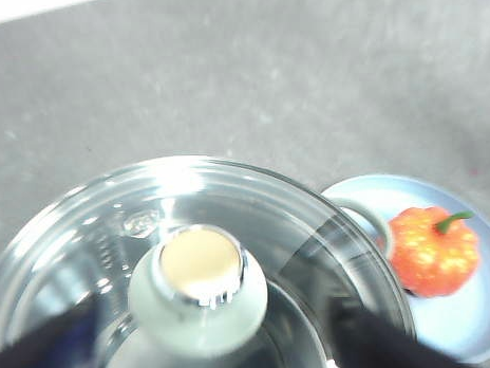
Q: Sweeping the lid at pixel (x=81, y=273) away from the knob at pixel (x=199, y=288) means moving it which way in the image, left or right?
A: Left
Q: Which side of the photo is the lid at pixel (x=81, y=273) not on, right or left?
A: Right
